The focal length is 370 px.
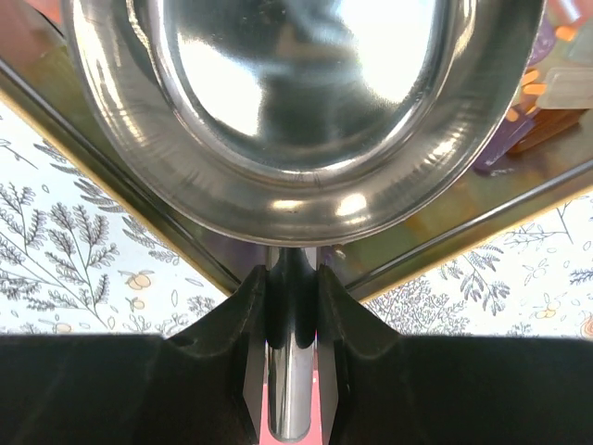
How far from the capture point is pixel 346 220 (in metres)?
0.12

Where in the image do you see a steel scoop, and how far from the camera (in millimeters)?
(296,102), 113 millimeters

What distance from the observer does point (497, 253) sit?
0.690 ft

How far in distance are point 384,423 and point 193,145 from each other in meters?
0.09

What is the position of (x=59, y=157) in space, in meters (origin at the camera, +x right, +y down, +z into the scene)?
(-0.108, -0.032, 0.165)

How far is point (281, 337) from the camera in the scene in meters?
0.13

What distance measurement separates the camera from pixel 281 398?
129 millimetres

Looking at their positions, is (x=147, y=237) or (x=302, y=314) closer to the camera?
(x=302, y=314)

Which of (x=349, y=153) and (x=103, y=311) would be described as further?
(x=103, y=311)

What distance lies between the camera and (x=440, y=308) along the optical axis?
234 mm

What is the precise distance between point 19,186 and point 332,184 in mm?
153

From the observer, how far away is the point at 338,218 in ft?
0.38

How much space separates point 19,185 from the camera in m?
0.17

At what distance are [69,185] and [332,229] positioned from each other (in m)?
0.13

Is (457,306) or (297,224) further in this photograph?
(457,306)

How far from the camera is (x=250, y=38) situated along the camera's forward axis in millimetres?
107

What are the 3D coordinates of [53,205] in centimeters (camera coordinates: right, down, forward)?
(-12.0, -1.1, 17.8)

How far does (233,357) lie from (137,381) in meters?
0.04
